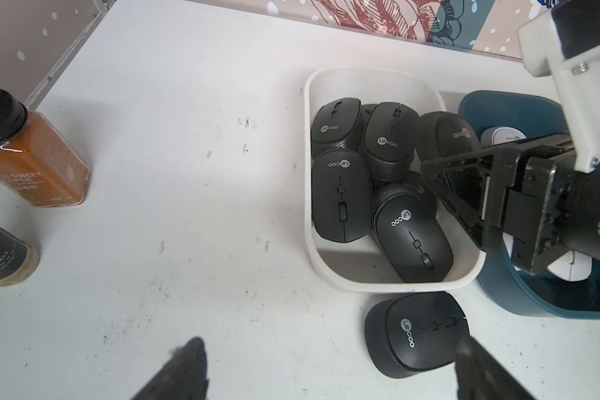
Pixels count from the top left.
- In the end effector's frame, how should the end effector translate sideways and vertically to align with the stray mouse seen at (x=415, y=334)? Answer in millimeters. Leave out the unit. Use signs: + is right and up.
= 73, -135
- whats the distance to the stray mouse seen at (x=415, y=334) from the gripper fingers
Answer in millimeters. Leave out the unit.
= 187
